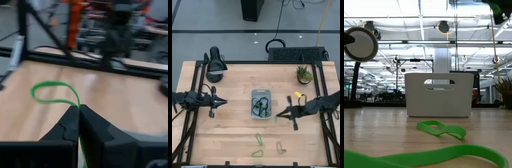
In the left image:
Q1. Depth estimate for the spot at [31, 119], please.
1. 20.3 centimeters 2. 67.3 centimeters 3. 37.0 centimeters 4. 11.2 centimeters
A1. 3. 37.0 centimeters

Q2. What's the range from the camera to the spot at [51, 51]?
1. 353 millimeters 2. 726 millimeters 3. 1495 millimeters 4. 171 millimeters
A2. 2. 726 millimeters

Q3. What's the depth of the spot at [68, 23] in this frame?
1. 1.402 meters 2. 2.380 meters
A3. 2. 2.380 meters

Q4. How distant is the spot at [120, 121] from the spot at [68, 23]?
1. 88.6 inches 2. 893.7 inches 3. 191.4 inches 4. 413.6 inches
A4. 1. 88.6 inches

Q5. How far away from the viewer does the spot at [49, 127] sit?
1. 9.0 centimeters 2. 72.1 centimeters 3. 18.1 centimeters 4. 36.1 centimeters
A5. 4. 36.1 centimeters

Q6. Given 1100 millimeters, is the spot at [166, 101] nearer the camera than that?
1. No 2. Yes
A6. 2. Yes

